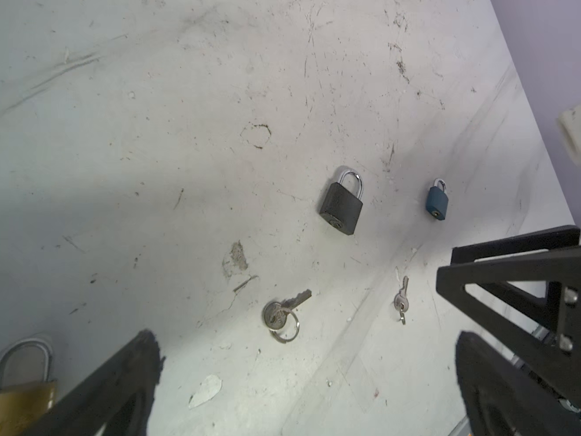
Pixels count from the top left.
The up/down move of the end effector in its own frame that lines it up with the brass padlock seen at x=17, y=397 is 42 millimeters down.
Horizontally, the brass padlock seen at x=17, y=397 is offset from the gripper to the left.
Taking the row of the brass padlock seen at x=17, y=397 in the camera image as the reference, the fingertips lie above it.
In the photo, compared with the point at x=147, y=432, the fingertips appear higher.
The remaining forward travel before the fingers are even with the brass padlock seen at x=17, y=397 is 13 millimeters.
